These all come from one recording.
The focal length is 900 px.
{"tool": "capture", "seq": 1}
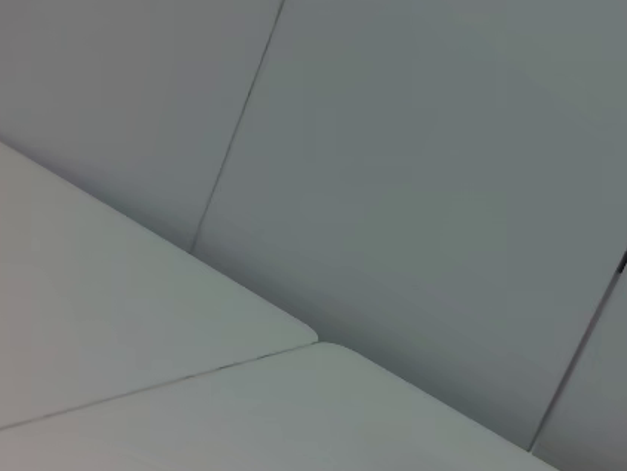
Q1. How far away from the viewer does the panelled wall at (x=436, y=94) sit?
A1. ~81.8cm

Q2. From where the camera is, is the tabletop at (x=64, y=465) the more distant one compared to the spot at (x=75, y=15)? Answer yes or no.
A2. no

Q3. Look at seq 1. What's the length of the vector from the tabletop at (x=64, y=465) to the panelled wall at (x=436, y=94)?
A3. ~48.5cm

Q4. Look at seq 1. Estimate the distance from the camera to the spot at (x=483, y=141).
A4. ~80.1cm

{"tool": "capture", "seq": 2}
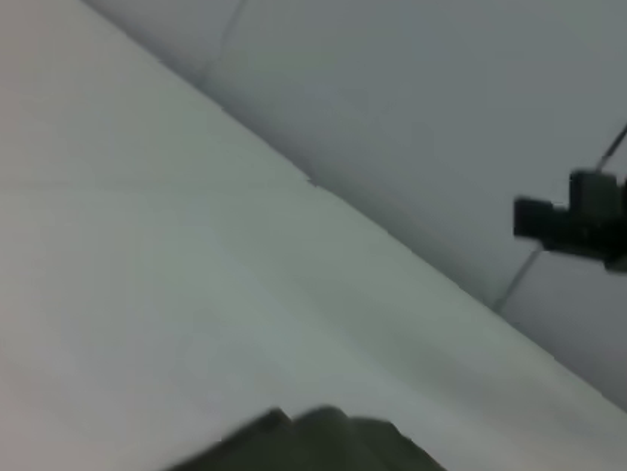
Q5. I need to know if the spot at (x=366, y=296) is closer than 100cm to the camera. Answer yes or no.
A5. yes

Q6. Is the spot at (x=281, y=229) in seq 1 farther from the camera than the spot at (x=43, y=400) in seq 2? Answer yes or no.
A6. yes

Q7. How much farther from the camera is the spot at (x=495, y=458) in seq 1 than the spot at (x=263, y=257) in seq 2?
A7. 9.4cm

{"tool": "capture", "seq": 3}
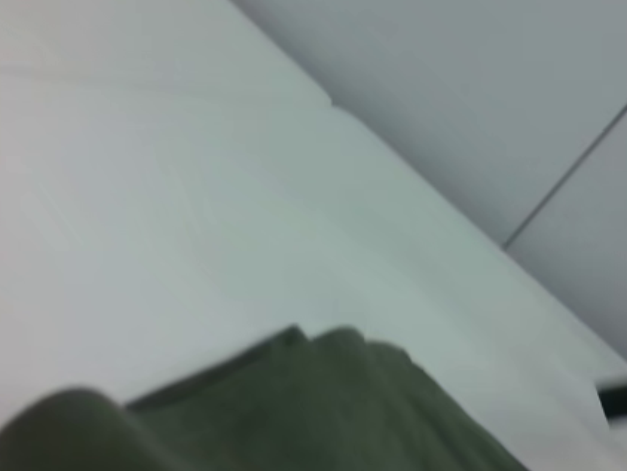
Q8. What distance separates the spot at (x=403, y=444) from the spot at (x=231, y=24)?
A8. ~57.6cm

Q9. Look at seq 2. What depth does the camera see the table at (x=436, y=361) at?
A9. ~62.1cm

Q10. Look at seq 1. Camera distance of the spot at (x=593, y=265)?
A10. ~76.6cm

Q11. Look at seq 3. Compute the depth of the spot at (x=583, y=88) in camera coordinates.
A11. ~79.7cm

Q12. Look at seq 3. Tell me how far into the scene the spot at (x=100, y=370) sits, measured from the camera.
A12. ~34.1cm

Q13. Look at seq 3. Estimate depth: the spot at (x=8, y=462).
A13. ~24.4cm

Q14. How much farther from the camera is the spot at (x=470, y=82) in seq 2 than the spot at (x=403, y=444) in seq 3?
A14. 47.8cm

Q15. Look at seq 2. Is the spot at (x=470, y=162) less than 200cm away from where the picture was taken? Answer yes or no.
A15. yes

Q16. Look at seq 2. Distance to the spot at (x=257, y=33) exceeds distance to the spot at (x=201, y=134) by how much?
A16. ~12.5cm

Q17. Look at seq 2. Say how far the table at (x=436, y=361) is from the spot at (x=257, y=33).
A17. ~44.7cm

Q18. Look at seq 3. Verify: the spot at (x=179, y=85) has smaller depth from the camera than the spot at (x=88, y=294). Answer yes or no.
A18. no

